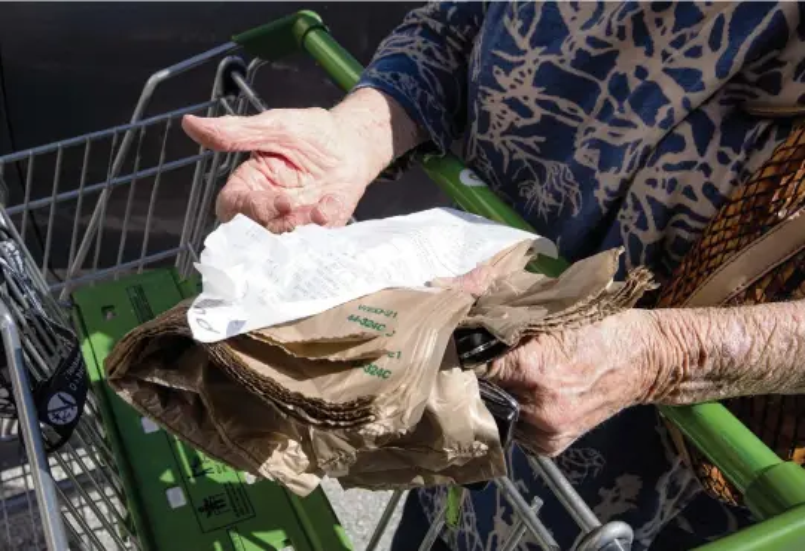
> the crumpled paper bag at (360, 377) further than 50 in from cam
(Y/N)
N.
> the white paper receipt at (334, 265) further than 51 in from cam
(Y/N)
N.
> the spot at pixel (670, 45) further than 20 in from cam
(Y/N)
Y.
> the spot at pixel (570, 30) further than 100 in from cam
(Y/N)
N.
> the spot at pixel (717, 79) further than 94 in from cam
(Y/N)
N.
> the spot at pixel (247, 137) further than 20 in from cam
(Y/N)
Y.
